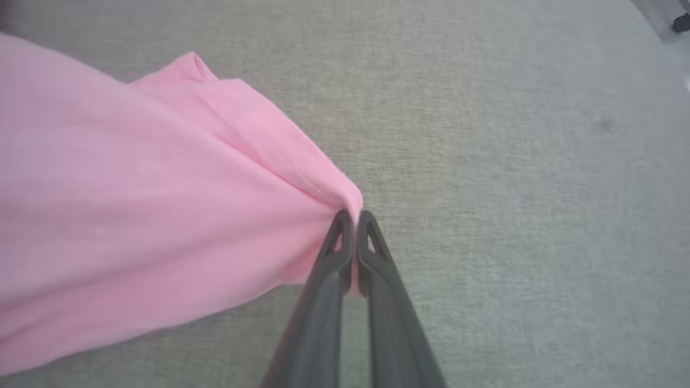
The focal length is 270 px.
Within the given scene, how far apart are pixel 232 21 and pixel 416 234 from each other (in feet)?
0.515

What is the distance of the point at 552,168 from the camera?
0.143 meters

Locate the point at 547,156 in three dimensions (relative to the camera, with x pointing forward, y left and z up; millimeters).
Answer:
(145, -112, 20)

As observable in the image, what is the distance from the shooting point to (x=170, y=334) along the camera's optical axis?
0.106 m

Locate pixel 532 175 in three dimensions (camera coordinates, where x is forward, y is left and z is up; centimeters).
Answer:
(13.9, -9.9, 0.8)

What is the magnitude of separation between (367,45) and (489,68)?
0.252 ft

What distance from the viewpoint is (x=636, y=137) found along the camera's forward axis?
162 millimetres

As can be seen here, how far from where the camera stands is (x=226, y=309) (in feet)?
0.363

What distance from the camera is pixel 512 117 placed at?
0.151m

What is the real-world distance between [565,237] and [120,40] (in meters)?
0.255

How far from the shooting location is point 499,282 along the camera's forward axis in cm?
11.8

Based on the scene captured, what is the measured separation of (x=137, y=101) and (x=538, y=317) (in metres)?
0.203

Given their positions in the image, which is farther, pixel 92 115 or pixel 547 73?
pixel 547 73

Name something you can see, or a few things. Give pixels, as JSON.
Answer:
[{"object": "garment", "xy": [162, 205]}]

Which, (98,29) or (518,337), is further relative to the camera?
(98,29)

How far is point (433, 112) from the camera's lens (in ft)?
0.472

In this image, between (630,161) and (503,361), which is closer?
(503,361)

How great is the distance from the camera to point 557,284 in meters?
0.121
